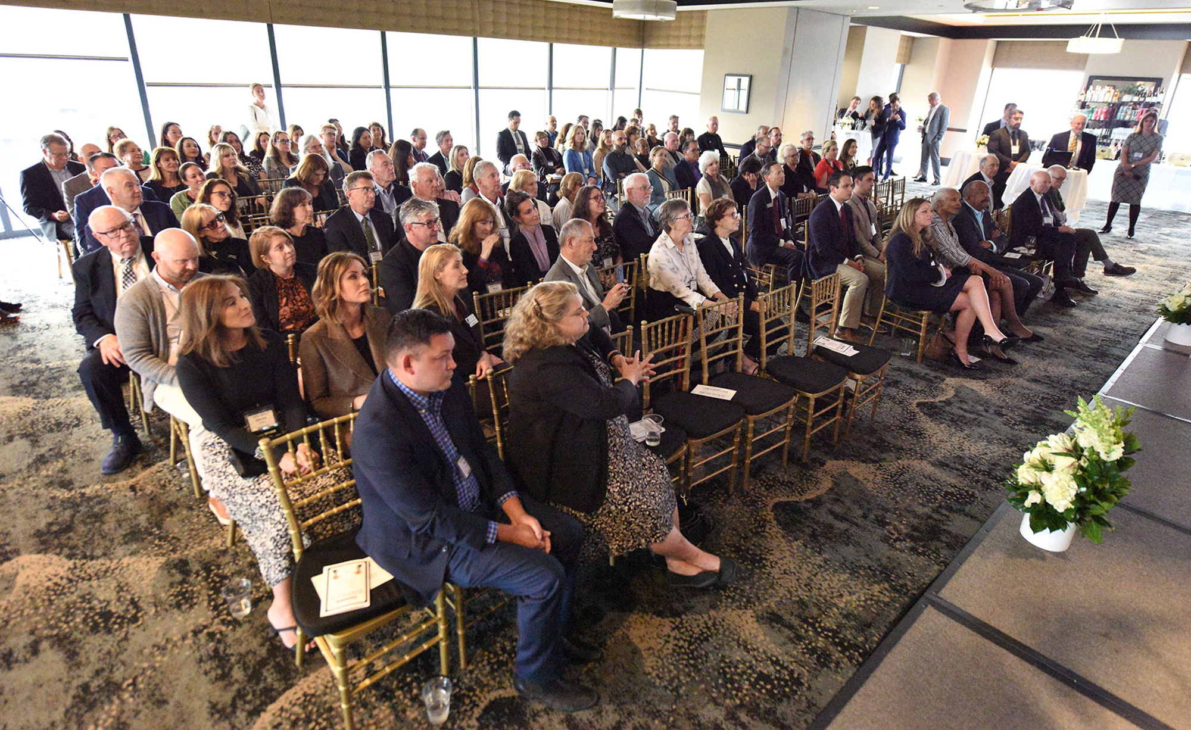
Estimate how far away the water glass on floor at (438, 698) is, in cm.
219.3
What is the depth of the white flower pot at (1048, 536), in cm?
245.9
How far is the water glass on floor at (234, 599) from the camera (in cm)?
265.6
